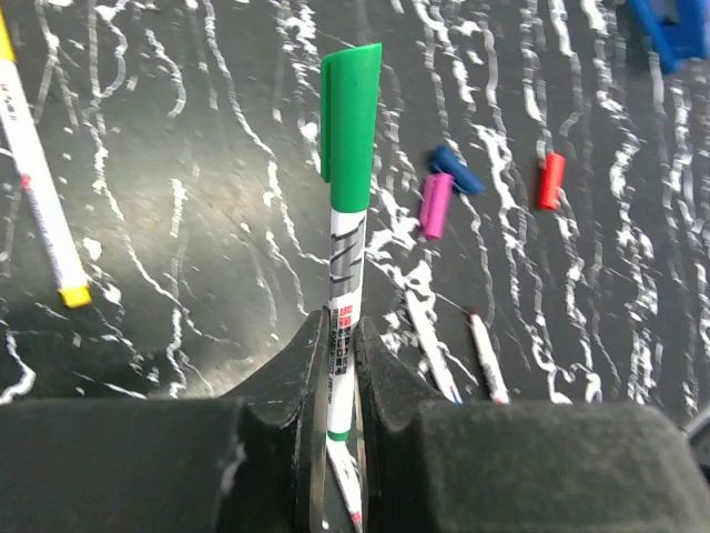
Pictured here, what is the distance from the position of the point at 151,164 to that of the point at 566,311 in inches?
12.51

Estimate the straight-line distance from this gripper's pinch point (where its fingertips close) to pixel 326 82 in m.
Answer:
0.078

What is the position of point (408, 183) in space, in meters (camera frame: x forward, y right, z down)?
(0.274, 0.039, -0.054)

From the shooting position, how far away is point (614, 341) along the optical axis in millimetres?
384

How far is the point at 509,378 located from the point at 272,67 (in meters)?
0.260

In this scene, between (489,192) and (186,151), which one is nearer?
(186,151)

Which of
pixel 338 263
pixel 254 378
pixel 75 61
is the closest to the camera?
pixel 254 378

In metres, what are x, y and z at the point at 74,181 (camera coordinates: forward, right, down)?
(0.186, -0.118, -0.038)

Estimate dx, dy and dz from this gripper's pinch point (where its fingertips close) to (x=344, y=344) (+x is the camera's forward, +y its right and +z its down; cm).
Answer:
(-0.8, 0.1, 0.5)

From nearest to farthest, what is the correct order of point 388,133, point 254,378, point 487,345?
point 254,378 < point 388,133 < point 487,345

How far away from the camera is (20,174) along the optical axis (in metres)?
0.174

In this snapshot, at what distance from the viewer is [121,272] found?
19.5 centimetres

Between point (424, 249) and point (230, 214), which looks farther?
point (424, 249)

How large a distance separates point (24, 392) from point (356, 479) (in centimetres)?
16.8

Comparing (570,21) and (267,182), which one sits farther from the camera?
(570,21)

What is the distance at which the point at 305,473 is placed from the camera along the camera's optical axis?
3.21 inches

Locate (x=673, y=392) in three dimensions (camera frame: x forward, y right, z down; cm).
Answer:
(43.5, 33.1, 12.5)

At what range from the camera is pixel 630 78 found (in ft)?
1.316

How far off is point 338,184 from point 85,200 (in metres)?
0.134

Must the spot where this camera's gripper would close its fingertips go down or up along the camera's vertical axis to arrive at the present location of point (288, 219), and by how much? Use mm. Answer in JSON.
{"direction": "up", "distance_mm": 46}

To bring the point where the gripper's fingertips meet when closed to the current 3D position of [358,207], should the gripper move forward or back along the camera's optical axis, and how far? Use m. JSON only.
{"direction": "back", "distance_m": 0.032}

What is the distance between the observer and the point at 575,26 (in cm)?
36.0

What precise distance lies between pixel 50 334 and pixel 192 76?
134 millimetres

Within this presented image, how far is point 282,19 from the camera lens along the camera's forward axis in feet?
0.766

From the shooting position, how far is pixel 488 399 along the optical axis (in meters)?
0.306

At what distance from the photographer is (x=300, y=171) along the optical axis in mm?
238

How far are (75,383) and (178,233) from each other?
0.078 m
